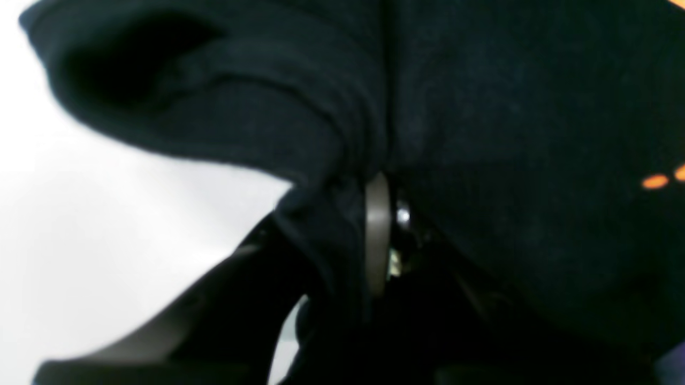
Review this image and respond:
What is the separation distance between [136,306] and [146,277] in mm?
17

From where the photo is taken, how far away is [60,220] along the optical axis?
131 millimetres

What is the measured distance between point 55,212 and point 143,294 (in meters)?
0.05

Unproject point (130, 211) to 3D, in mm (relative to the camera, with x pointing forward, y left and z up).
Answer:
(131, 99, -7)

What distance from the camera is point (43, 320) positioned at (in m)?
0.14

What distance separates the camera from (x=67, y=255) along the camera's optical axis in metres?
0.13

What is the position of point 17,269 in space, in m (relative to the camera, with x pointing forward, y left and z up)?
(0.138, 0.161, -0.036)

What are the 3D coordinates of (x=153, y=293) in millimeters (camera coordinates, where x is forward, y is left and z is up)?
(137, 93, -47)

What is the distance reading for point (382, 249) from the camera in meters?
0.09

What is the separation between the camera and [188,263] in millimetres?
134

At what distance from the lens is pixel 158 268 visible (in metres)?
0.14

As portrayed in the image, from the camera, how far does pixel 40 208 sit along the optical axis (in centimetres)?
13.0

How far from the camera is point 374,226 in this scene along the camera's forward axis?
0.09 metres

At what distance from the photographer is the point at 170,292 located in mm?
137

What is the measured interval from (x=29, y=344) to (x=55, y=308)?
31mm
